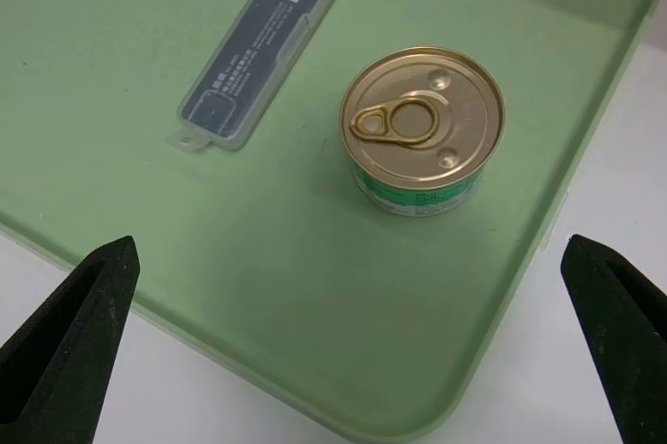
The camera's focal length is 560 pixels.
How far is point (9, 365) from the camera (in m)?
0.083
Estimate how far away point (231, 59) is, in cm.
27.6
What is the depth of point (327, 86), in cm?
27.9
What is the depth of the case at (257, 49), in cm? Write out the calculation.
Physical size ~ 3.5 cm
Endpoints: (230, 33), (289, 70)
Size in pixels = sqrt((289 - 230)**2 + (70 - 33)**2) = 70 px
Depth = focal length * physical size / size in pixels = 560 * 3.5 / 70 = 28.0 cm
